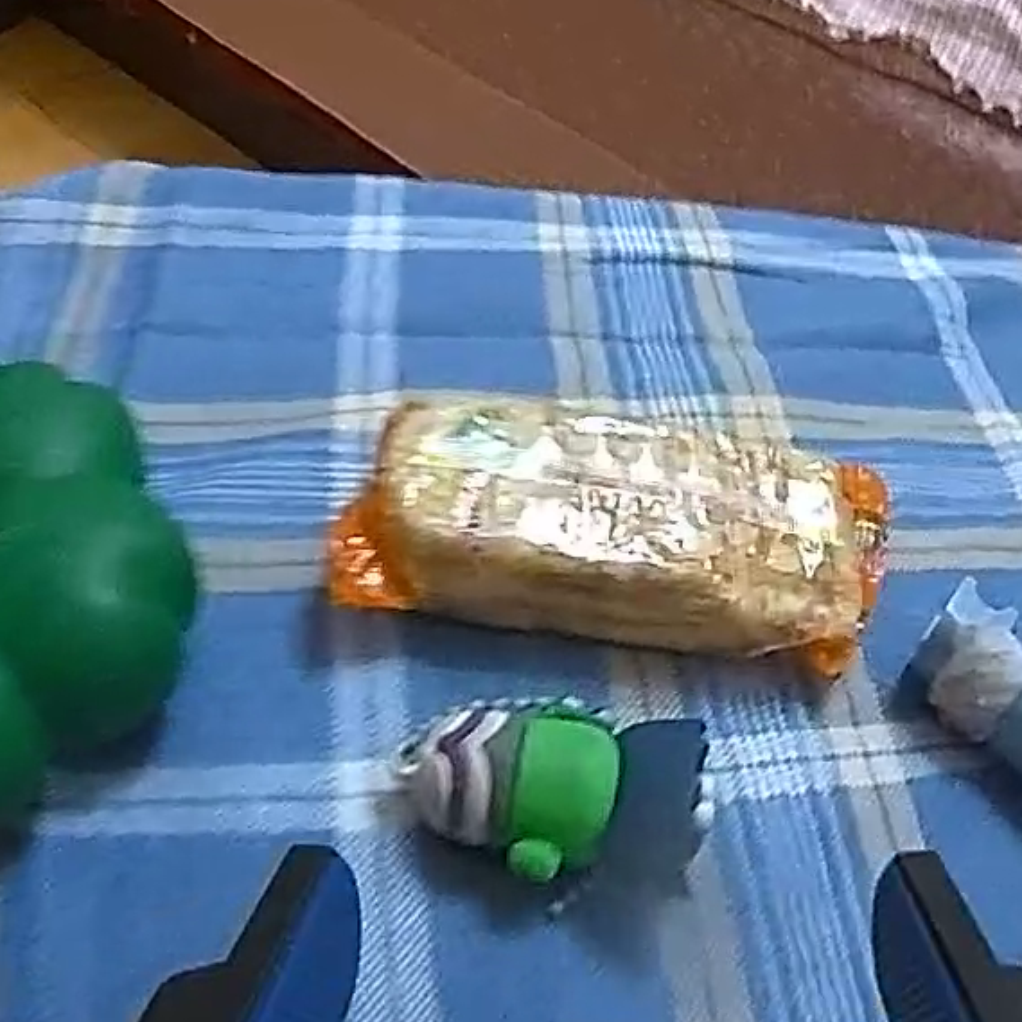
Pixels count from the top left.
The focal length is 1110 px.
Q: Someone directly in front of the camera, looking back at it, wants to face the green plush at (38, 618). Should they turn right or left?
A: Right.
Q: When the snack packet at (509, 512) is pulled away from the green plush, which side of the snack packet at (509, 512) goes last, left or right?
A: Left.
